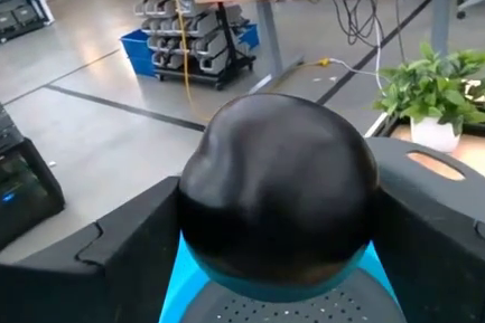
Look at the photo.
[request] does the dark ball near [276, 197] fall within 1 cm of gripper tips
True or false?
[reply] False.
